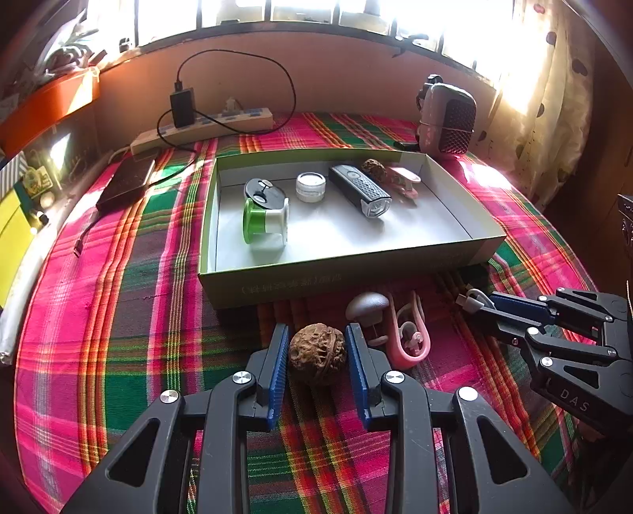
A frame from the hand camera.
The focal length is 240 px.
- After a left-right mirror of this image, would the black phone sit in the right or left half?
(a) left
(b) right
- (b) right
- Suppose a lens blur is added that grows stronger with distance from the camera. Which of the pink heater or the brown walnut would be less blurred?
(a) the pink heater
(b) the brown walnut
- (b) the brown walnut
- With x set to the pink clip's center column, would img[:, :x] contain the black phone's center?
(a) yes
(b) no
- (a) yes
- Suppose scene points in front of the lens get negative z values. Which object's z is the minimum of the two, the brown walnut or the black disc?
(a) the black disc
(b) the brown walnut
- (a) the black disc
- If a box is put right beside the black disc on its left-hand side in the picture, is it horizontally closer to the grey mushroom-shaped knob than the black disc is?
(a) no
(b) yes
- (a) no
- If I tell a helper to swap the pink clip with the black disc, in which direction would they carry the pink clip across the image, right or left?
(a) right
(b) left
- (b) left
